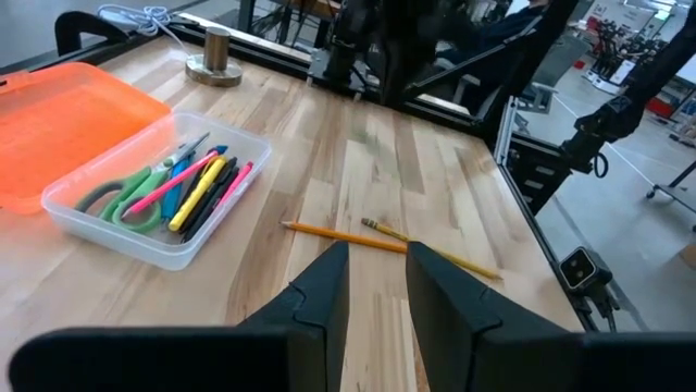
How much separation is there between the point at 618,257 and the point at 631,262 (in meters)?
0.102

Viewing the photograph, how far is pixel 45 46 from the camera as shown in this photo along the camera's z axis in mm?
2193

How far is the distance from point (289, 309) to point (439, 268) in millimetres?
39

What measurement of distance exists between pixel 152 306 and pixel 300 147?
31.6 cm

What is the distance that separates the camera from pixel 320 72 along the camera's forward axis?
753 mm

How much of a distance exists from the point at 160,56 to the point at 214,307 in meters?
0.538

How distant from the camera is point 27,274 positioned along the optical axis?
26.9cm

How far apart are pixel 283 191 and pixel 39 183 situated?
0.239 meters

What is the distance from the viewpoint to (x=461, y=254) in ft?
1.496

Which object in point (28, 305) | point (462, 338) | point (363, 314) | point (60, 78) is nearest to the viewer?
point (462, 338)

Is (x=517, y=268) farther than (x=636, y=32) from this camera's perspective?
No

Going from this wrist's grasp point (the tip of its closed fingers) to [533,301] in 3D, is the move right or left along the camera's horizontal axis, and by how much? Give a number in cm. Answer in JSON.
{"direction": "right", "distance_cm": 21.2}

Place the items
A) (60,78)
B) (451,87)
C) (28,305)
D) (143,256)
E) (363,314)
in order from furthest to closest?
(451,87) > (60,78) > (363,314) > (143,256) > (28,305)

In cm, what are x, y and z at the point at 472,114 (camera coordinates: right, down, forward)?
(29.3, -20.2, 84.3)

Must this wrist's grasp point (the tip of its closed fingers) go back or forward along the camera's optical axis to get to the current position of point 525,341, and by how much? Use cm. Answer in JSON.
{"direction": "back", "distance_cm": 6.2}

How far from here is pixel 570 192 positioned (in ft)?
10.325

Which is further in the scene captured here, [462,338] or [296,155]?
[296,155]

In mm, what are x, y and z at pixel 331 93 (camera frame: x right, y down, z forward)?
(-41, -224, 745)

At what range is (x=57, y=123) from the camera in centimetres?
39.1

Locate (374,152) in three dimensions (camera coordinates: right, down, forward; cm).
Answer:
(4.1, -7.8, 59.9)

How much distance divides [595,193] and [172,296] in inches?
153.28

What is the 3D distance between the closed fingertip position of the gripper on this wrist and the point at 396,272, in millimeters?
293

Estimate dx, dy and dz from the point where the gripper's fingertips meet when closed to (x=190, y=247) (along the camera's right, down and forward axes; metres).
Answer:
(-0.145, 0.022, 0.188)

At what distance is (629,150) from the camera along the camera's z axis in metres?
4.752

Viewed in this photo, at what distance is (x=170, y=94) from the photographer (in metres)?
0.542

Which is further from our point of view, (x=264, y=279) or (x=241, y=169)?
(x=241, y=169)

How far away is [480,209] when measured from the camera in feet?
1.832
